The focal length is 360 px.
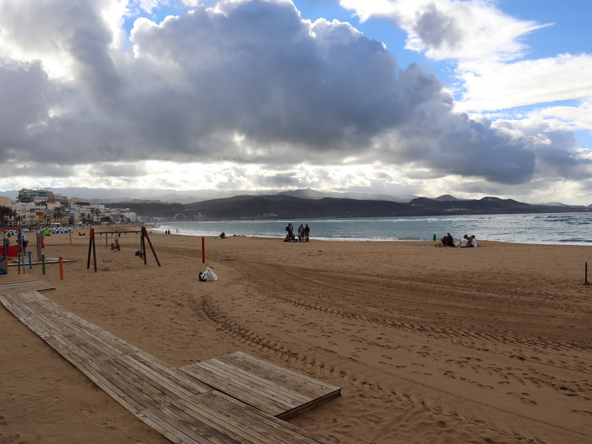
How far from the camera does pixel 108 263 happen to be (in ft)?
58.7

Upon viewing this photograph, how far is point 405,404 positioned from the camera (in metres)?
4.25

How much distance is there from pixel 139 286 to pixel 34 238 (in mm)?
44358

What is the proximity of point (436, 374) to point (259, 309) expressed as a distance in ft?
15.3

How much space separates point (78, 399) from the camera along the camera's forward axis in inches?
161

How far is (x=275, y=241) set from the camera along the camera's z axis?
112 ft

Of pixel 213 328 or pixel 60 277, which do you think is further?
pixel 60 277

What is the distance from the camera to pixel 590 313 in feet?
25.7

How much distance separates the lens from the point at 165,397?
409cm

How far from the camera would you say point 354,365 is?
211 inches

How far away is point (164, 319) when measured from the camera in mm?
7852

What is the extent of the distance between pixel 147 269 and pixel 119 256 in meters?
7.08

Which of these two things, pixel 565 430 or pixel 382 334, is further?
pixel 382 334

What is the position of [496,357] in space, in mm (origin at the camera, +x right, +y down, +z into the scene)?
(3135, 2123, 5603)

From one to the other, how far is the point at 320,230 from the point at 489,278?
201ft

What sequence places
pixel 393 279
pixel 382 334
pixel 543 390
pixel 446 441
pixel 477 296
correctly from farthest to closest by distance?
pixel 393 279 > pixel 477 296 > pixel 382 334 > pixel 543 390 > pixel 446 441

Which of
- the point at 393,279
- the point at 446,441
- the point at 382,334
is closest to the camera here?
the point at 446,441

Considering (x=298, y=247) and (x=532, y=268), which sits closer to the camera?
(x=532, y=268)

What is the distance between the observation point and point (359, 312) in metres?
8.33

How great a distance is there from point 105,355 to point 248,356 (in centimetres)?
208

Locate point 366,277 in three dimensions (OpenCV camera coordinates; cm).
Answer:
(247, 198, 1271)

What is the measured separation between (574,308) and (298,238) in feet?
77.2

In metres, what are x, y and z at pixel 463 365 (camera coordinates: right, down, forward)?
(2.48, 2.13, 5.33)
